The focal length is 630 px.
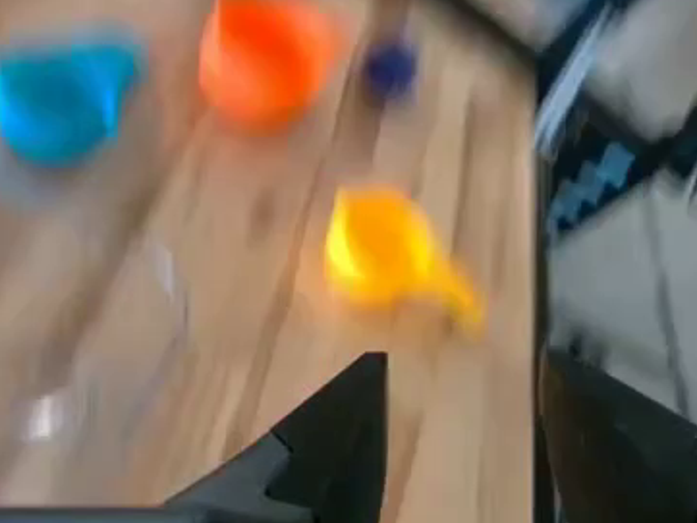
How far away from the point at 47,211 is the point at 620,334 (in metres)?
2.152

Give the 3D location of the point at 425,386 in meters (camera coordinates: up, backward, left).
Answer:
(-0.089, -0.440, -0.055)

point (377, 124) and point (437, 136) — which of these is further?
point (437, 136)

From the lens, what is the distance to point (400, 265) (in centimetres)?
45.1

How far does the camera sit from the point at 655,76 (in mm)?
3327

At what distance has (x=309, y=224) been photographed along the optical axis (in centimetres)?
45.8

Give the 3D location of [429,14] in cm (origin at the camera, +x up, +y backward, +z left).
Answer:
(27.7, -70.0, -9.2)

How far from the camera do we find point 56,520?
0.037 m

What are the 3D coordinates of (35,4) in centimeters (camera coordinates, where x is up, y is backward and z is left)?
(16.6, -42.9, 20.1)

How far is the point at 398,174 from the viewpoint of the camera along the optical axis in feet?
1.763

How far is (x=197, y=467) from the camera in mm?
336

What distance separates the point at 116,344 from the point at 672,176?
77.0 cm

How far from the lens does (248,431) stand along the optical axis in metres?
0.359

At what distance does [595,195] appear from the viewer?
0.872 metres

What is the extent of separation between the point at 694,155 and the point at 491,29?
32.9 cm

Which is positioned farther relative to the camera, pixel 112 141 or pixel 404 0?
pixel 404 0

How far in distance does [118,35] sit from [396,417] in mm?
319

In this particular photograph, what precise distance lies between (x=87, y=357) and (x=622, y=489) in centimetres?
31.3

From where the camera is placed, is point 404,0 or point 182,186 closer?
point 182,186

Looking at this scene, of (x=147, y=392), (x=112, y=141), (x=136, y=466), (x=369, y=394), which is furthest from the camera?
(x=112, y=141)

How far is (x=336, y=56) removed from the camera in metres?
0.571

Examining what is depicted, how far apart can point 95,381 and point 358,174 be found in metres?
0.261

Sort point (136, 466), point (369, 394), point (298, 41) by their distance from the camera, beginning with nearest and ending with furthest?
point (369, 394) → point (136, 466) → point (298, 41)
